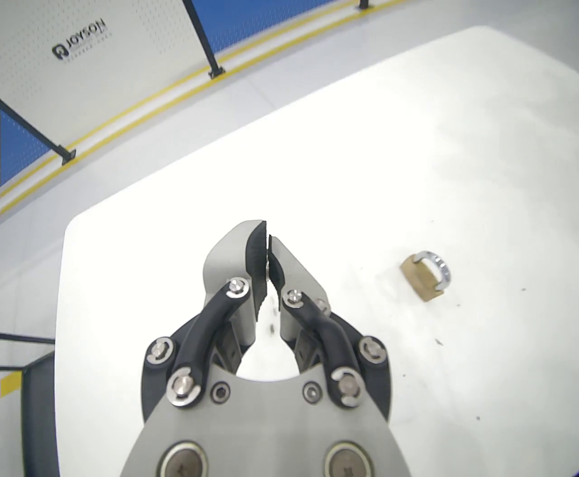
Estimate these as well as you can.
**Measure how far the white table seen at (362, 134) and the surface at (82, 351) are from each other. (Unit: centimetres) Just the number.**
53.8

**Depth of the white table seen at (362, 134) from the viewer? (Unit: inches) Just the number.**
13.5

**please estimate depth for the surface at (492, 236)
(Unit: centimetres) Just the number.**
23.9

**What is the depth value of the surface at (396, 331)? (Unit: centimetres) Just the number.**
22.0

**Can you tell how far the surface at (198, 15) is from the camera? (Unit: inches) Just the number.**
56.2

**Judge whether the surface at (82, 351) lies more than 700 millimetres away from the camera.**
no

